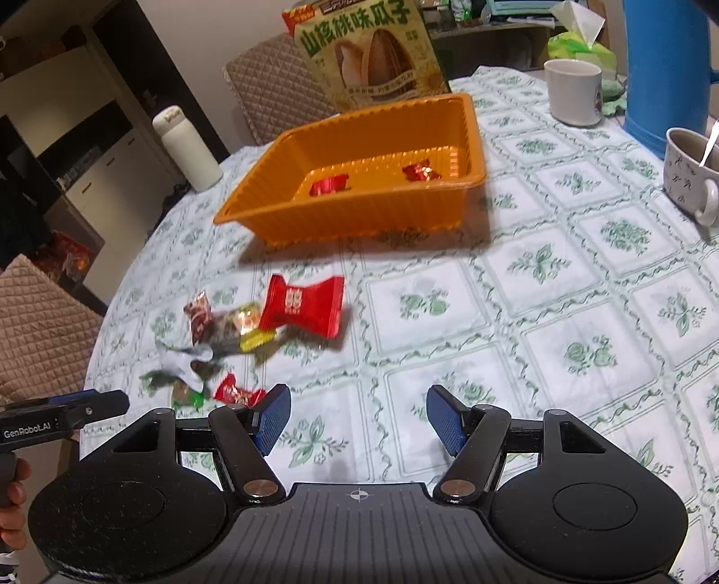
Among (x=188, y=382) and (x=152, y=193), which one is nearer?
(x=188, y=382)

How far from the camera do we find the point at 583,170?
28.8 centimetres

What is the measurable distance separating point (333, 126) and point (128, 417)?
1.472 ft

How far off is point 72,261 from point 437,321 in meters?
2.43

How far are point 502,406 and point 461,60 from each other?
1.46m

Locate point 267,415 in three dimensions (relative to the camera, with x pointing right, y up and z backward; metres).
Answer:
(-0.029, -0.033, -0.101)

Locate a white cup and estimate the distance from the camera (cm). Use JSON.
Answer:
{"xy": [574, 92], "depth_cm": 29.7}

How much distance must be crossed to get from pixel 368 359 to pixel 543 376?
0.13 m

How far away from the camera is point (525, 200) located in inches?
11.43

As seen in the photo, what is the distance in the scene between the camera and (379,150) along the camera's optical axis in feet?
1.37

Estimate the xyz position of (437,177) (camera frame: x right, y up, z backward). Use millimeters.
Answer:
(84, 143, -335)

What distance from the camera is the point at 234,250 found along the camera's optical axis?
0.40 meters

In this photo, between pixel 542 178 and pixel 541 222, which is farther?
pixel 542 178

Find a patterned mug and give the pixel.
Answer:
[692,172]

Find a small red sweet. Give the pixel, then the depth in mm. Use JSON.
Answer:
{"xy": [233, 391], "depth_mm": 251}

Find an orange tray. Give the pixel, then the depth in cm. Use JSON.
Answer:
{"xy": [264, 179], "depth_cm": 39.2}

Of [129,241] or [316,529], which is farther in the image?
[129,241]

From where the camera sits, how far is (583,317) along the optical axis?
20.5 centimetres

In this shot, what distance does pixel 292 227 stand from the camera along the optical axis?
339 millimetres

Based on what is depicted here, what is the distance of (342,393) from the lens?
0.24m

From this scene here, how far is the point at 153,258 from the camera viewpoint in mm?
503

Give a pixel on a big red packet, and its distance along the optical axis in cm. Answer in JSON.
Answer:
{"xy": [302, 305], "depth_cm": 25.4}
